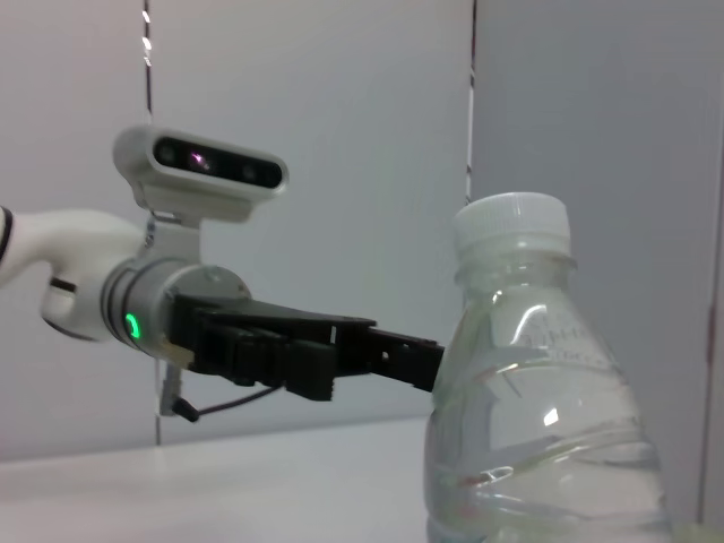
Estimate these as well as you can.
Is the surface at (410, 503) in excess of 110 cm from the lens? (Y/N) N
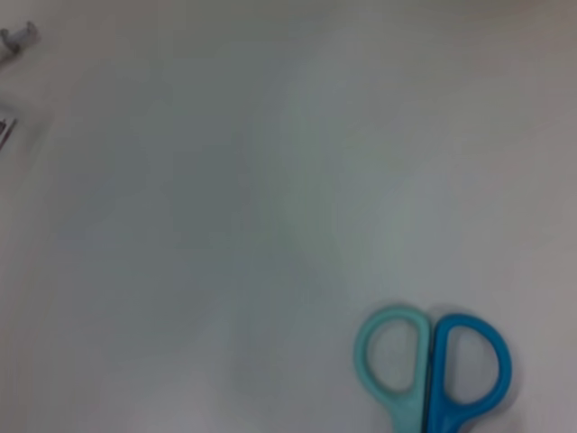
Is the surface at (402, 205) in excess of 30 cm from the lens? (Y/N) N
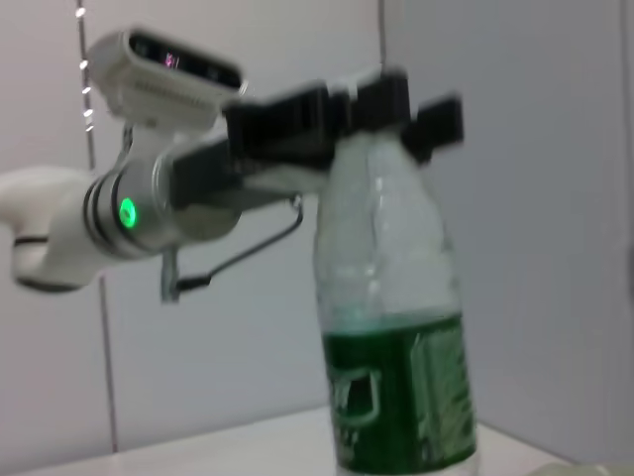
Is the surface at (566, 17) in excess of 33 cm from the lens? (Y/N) Y
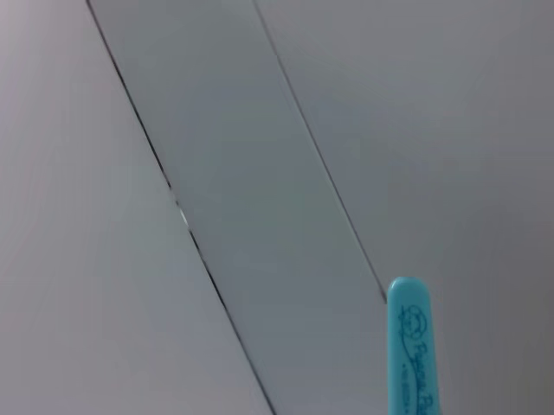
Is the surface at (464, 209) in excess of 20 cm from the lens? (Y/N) Y
